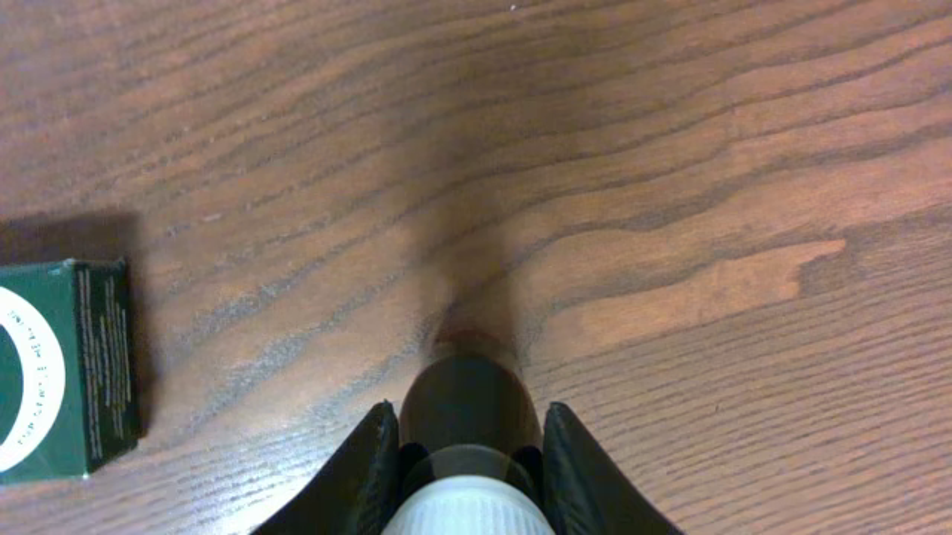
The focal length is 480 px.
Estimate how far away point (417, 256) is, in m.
0.167
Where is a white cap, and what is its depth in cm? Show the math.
Pixel: (467, 504)
Edge pixels: (402, 505), (536, 505)
Apparent size = 536 - 402 = 134 px
Actual size ≈ 2.0 cm
Depth = focal length · actual size / apparent size = 480 · 2.0 / 134 = 7.2 cm
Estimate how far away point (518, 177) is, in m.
0.169
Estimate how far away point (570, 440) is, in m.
0.077
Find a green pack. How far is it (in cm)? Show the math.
Pixel: (67, 393)
Edge pixels: (69, 260), (69, 476)
Apparent size = 476 - 260 = 216 px
Actual size ≈ 6.2 cm
Depth = focal length · actual size / apparent size = 480 · 6.2 / 216 = 13.8 cm
